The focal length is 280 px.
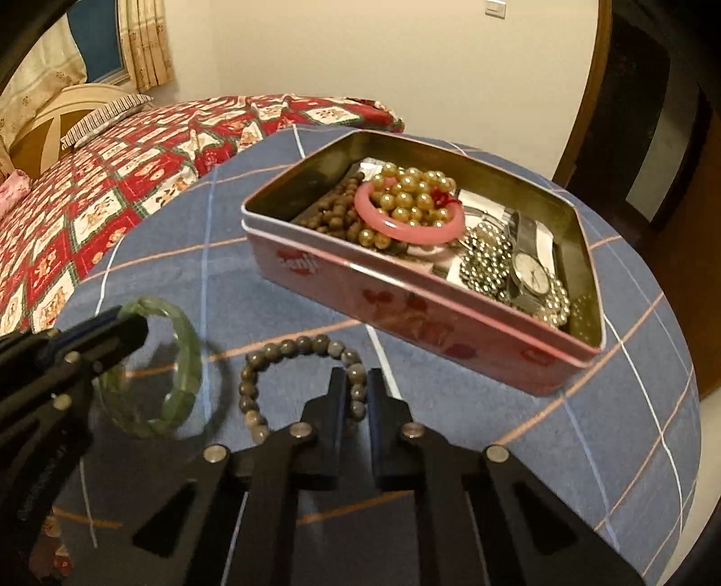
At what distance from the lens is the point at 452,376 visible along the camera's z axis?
129 mm

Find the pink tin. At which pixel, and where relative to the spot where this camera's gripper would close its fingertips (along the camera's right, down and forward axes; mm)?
(406, 307), offset (23, -37, -8)

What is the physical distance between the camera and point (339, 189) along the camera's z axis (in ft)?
0.710

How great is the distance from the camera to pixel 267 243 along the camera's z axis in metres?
0.135

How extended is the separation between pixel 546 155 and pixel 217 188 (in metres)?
1.327

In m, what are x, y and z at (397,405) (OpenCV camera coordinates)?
(0.017, 0.035, 0.095)

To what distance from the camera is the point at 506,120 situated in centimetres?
86.8

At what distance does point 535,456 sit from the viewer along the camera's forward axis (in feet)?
0.330

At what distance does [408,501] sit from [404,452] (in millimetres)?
47

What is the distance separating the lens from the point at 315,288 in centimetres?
14.4

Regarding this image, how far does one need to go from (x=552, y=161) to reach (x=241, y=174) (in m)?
1.314

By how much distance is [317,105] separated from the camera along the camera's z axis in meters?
0.401

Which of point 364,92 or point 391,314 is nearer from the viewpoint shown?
point 391,314

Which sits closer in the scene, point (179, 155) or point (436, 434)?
point (436, 434)

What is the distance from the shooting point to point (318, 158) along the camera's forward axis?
17.8 centimetres

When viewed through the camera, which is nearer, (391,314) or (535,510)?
(535,510)

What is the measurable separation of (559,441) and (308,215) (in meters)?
0.218

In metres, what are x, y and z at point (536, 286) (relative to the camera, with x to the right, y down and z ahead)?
(0.104, -0.012, 0.130)
